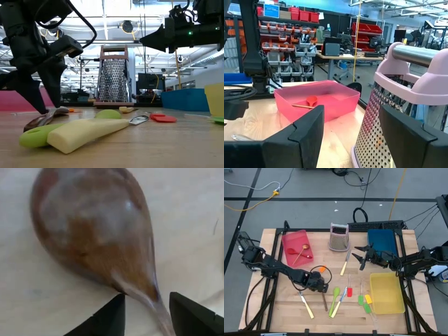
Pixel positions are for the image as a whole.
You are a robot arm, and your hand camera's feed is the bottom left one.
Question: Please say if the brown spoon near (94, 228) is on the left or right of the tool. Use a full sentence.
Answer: Relative to my fingers, the brown spoon near (94, 228) is on my left.

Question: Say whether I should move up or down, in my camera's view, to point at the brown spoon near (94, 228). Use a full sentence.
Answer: As shown by the wrist cam, the gripper reaches the brown spoon near (94, 228) in aim by moving up.

